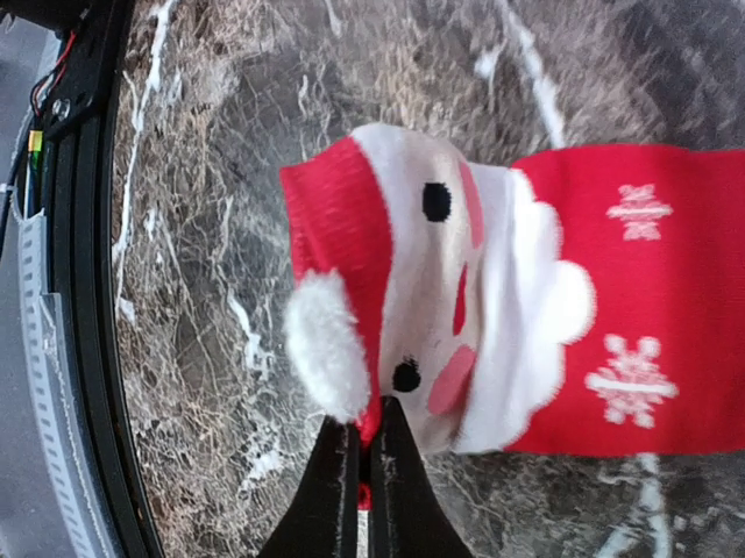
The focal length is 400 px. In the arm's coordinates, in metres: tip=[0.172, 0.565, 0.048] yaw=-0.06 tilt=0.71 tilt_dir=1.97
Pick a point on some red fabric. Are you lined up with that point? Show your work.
Red fabric: pixel (671, 290)
Spot straight below the gripper: (408, 385)
Offset right in the picture: about 0.070 m
Offset up in the picture: about 0.027 m
Picture right, in the arm's axes = (cos(yaw), sin(yaw)) = (cos(-0.06), sin(-0.06)) = (0.998, -0.060)
Picture up, in the arm's axes = (-sin(yaw), cos(yaw)) = (0.060, 0.998)
Move = offset right * picture right + offset up * picture up = 0.070 * (0.998, -0.060) + 0.027 * (0.060, 0.998) = (0.071, 0.023) m
New position = tip + move = (0.172, 0.565) + (0.071, 0.023) = (0.243, 0.588) m
Distance to move = sqrt(0.071^2 + 0.023^2) = 0.075 m
Lined up (within 0.02 m)? 0.075 >= 0.02, so no
